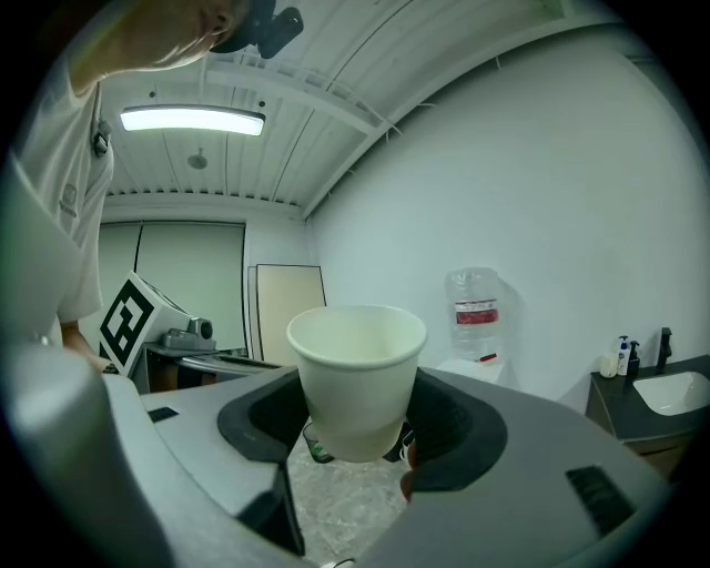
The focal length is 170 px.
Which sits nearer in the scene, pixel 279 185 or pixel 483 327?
pixel 483 327

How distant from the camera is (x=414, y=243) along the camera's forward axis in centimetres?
119.0

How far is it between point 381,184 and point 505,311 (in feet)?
4.64

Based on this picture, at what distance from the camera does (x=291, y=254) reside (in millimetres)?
2543

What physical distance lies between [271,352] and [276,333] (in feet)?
0.77

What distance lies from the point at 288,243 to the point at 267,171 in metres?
1.13

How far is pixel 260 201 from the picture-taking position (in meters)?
2.33

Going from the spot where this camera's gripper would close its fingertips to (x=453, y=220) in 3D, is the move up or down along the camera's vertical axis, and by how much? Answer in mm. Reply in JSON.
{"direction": "up", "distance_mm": 455}

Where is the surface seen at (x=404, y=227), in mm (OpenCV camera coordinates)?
(374, -439, 1260)

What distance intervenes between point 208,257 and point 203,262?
0.10 metres

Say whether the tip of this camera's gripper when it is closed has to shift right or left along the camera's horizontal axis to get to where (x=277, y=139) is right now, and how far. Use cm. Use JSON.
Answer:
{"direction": "left", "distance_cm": 81.6}

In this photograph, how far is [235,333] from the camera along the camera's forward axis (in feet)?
6.81

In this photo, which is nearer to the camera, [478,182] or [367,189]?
[478,182]

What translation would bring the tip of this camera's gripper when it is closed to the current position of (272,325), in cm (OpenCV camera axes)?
(-102.4, 46.1, 177.9)

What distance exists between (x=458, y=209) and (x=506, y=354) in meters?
0.87

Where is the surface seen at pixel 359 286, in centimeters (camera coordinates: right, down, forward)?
(3.1, 3.4, 172.0)

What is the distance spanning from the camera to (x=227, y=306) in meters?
2.09

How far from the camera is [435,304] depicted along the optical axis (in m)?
1.06

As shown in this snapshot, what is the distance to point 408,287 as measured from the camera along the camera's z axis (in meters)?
1.24

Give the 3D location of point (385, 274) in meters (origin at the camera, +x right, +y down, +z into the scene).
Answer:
(0.247, -0.077, 1.435)

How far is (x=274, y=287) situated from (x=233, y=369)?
86.23 inches

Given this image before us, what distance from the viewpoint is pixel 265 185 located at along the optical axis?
2057mm

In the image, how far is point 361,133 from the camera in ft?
4.49

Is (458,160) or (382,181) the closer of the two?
(458,160)

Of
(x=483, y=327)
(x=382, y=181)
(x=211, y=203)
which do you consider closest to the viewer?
(x=483, y=327)

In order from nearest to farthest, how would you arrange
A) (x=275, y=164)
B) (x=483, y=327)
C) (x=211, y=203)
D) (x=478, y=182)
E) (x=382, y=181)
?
(x=483, y=327) → (x=478, y=182) → (x=382, y=181) → (x=275, y=164) → (x=211, y=203)

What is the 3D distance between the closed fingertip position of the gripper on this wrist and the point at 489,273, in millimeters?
797
